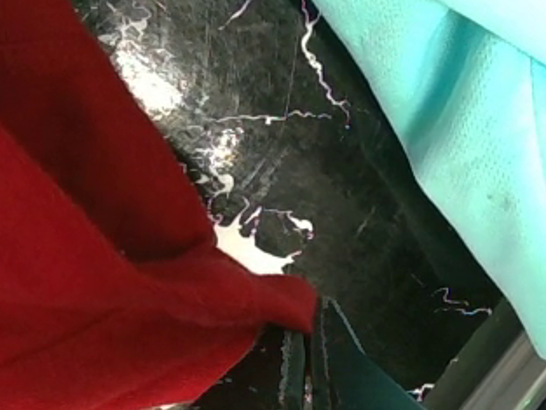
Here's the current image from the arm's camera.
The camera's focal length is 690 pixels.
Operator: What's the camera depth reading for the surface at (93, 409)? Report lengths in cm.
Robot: ~15.2cm
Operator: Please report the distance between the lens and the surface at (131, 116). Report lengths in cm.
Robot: ~16.4cm
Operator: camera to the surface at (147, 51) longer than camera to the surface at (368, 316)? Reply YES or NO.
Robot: NO
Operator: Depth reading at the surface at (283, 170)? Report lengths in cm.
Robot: ~19.2cm
